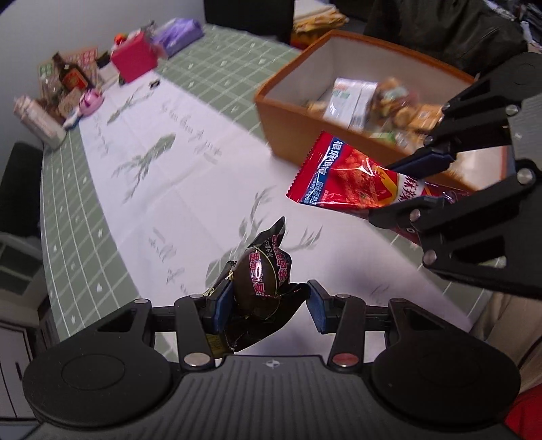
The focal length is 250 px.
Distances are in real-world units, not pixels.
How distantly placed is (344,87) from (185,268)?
343 millimetres

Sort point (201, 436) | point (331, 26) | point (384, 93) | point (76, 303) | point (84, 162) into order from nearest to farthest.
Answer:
point (201, 436) < point (384, 93) < point (76, 303) < point (84, 162) < point (331, 26)

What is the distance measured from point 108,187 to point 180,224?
224mm

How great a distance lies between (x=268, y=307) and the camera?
0.468 ft

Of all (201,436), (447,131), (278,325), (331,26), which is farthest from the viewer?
(331,26)

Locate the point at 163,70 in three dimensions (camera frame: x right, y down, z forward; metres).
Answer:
(-0.316, -0.455, 0.585)

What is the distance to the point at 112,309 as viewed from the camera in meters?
0.325

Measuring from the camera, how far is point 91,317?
0.327 m

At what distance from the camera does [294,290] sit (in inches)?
5.89

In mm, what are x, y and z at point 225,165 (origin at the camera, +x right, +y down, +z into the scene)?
(-72, -95, 383)

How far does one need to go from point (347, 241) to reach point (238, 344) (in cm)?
20.0

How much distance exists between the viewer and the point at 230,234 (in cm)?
33.4

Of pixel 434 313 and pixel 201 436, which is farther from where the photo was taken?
pixel 434 313

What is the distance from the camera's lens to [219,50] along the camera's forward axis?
55.8 cm

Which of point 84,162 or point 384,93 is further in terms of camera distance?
point 84,162

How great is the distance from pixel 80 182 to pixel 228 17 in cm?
71.6

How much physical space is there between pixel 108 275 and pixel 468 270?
44.9cm

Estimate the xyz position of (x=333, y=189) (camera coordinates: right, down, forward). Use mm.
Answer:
(39, -23, 157)

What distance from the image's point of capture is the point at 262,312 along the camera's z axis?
0.143 meters

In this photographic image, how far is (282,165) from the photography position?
0.361 meters

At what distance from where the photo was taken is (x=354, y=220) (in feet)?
1.009

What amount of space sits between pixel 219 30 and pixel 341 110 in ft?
2.107

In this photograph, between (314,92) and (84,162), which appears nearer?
(314,92)
